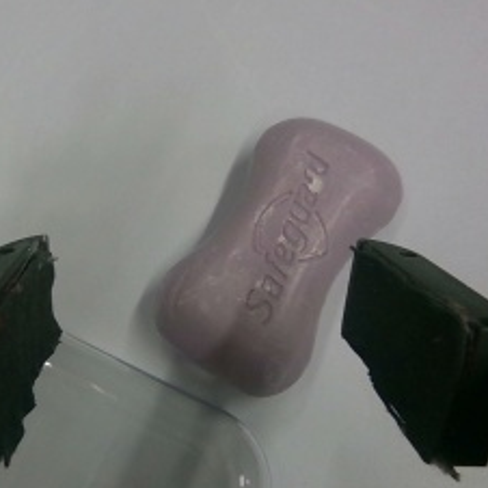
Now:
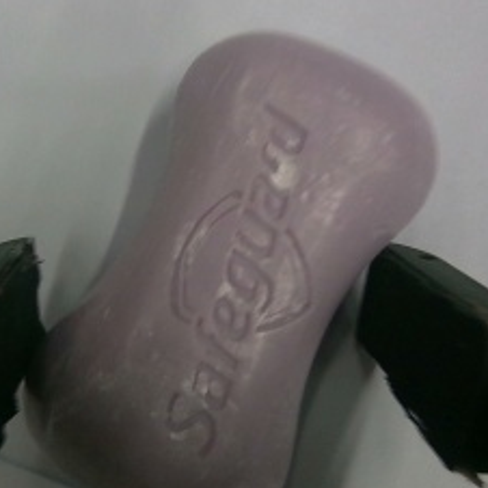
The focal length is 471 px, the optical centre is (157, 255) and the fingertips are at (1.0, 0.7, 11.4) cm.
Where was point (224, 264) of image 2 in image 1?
[281, 226]
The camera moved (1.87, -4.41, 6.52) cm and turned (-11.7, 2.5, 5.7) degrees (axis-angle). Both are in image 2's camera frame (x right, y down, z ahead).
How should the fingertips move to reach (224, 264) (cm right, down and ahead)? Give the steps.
Same point in image 1: (281, 226)
Lens distortion: small
With the camera's turn undone = (281, 226) rotated by (11.7, -2.5, -5.7) degrees = (255, 116)
Shift in y = 116 − 264 = -148 px
Pixels from centre = 116 − 255 = -139 px
Depth = (focal length × move down − pixels from centre × move ahead) ÷ shift = (471 × (-4.41) − (-139) × 6.52) ÷ (-148) = (-2077.11 − (-906.28)) ÷ (-148) = -1170.83 ÷ (-148) = 7.9 cm
Right of the camera = (x − centre x) × depth ÷ focal length = (224 − 157) × 7.9 ÷ 471 = 1.1 cm
Down from the camera = (y − centre y) × depth ÷ focal length = (264 − 255) × 7.9 ÷ 471 = 0.2 cm
Offset = (right, down, depth) − fingertips = (1.1, 0.2, 7.9) − (1.0, 0.7, 11.4) = (0.1, -0.5, -3.5) cm
Between the fingers? maybe
